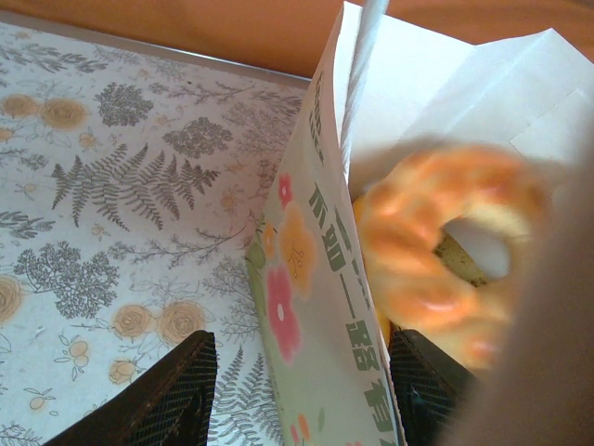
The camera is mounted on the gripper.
true distance pixel (233, 227) to pixel (58, 262) (cm): 15.6
depth at pixel (200, 213) (cm): 36.6
pixel (124, 114) to pixel (242, 308) straight line (cm): 24.6
